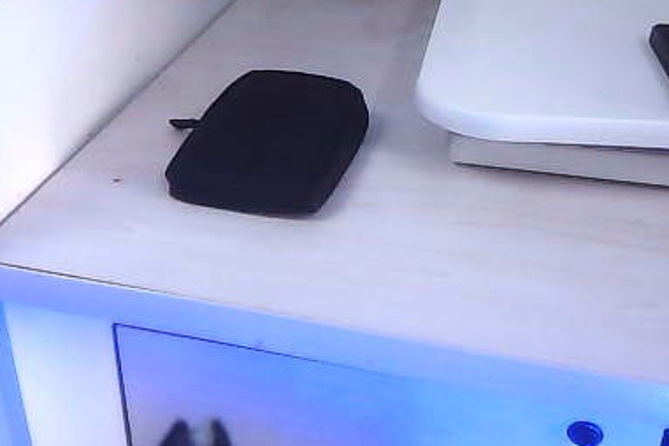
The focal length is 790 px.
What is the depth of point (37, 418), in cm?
53.4
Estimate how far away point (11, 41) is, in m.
0.460
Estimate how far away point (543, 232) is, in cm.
45.0
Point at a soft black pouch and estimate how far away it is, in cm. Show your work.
Pixel: (271, 148)
Endpoints: (194, 131), (354, 154)
Apparent span = sqrt((354 - 194)**2 + (154 - 131)**2) = 162 px
True span ~ 10.4 cm
Depth = focal length * true span / apparent span = 790 * 10.4 / 162 = 50.7 cm
